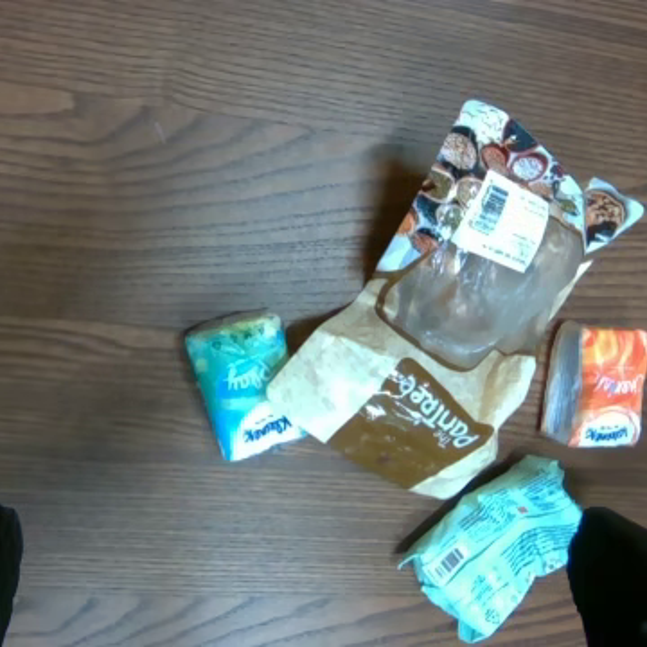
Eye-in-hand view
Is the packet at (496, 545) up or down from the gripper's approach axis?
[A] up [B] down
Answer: [B]
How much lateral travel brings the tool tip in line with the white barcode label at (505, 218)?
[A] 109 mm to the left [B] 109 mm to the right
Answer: [B]
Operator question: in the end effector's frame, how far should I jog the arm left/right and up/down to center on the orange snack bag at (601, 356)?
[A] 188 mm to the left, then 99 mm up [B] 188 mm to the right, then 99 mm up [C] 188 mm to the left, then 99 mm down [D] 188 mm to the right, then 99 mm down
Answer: [D]
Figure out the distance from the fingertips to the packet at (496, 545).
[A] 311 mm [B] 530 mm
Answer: [A]
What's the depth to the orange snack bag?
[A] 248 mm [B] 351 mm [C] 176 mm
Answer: [B]
